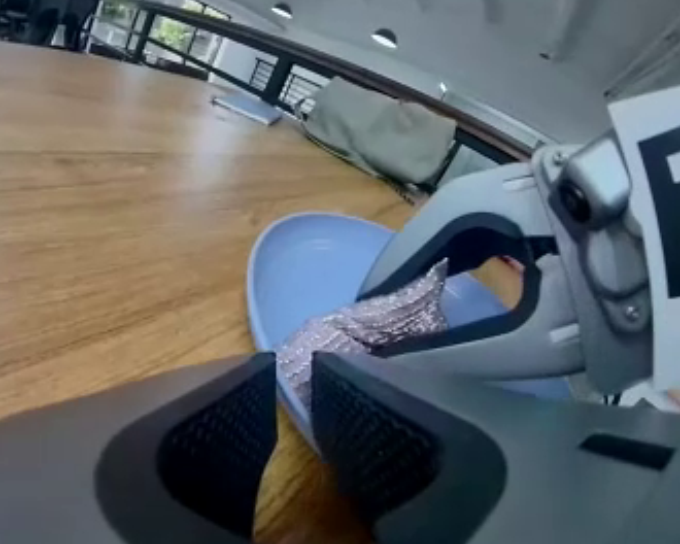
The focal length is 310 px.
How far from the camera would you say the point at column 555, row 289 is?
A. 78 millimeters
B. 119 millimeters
B. 119 millimeters

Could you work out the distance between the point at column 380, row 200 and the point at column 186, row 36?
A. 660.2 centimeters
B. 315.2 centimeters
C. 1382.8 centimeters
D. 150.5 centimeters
A. 660.2 centimeters

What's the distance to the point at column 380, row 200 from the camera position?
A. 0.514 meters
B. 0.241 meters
A. 0.514 meters

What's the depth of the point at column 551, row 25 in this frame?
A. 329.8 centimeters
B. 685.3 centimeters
A. 329.8 centimeters

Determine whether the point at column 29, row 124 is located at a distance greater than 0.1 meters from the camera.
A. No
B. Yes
B. Yes

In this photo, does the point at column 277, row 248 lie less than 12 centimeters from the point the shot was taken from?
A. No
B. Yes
A. No

